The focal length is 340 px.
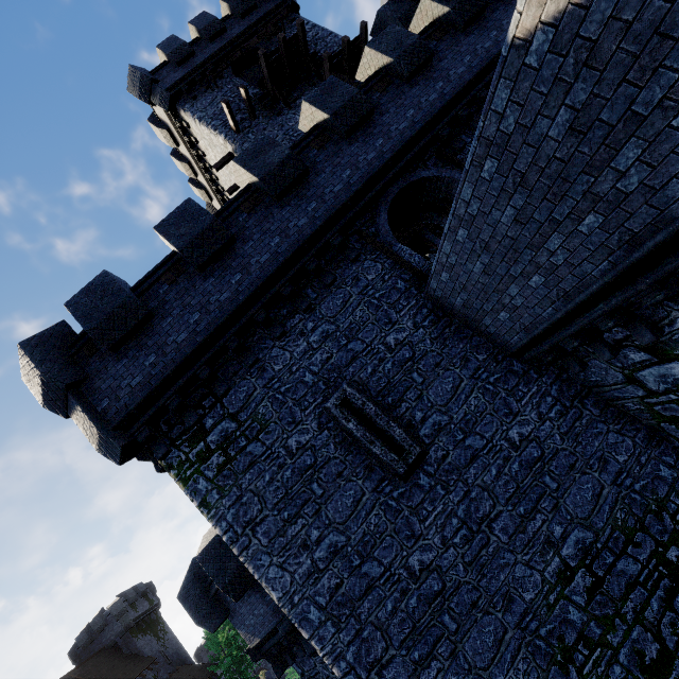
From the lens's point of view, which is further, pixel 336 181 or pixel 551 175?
pixel 336 181

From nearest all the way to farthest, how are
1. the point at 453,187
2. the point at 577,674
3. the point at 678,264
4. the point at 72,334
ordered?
the point at 678,264, the point at 577,674, the point at 72,334, the point at 453,187

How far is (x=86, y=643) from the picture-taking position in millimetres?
41062

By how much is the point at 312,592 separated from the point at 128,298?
26.6ft

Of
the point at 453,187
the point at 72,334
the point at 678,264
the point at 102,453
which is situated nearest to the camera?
the point at 678,264

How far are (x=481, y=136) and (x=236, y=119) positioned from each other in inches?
720

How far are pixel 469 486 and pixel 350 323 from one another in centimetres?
471

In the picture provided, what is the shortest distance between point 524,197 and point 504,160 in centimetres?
60

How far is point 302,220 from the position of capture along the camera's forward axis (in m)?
9.60

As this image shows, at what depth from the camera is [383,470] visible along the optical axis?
7711mm

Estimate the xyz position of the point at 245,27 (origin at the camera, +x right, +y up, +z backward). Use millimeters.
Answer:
(-5566, 18521, -20125)

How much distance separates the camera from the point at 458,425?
25.9 feet

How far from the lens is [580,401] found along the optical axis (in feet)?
25.7

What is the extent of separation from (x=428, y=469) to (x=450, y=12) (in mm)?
14496

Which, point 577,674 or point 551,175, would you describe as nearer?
point 551,175

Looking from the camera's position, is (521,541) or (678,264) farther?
(521,541)

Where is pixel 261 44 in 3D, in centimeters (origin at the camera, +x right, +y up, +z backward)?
(-467, 1768, -2031)

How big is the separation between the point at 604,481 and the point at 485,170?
696 centimetres

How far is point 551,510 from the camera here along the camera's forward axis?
717cm

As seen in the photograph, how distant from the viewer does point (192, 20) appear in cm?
2000

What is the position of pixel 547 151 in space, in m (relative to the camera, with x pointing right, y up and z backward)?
(2.49, 2.24, -4.05)

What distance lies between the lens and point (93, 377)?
856 centimetres

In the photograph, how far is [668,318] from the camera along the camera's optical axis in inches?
203
